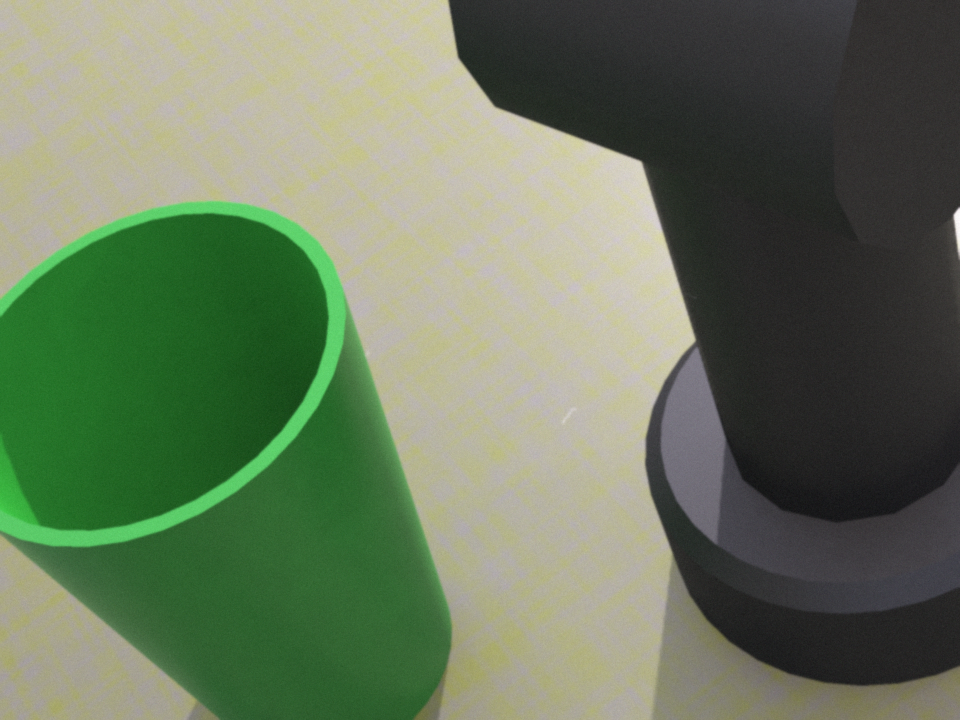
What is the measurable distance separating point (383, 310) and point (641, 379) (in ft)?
0.236

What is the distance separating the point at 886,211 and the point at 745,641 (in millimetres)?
127

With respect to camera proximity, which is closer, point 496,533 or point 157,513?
point 157,513

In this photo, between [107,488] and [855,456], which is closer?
[855,456]

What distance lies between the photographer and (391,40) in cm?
51.8

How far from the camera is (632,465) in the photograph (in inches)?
15.89

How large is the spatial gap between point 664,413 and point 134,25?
0.857 feet

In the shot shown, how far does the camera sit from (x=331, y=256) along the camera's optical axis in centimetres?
47.1

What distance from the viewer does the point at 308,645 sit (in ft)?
1.110

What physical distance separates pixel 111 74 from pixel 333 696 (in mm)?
253

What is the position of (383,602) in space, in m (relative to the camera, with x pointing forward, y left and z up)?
(0.348, 0.018, -0.045)

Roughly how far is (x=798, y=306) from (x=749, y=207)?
0.94 inches

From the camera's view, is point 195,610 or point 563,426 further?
point 563,426

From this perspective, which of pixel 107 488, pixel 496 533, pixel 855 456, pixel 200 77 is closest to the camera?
pixel 855 456

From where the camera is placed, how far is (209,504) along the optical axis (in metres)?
0.296

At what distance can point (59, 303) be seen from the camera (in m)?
0.346

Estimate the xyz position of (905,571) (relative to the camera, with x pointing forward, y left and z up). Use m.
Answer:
(0.329, -0.076, -0.038)

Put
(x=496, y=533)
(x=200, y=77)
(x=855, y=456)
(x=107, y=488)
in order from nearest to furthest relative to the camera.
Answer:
(x=855, y=456)
(x=107, y=488)
(x=496, y=533)
(x=200, y=77)

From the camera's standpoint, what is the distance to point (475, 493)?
0.411 m

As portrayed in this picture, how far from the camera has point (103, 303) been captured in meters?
0.352

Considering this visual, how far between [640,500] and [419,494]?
0.051 metres

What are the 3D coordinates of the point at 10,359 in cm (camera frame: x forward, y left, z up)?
(34.1, 8.6, 0.0)

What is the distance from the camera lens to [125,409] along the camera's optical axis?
365 mm
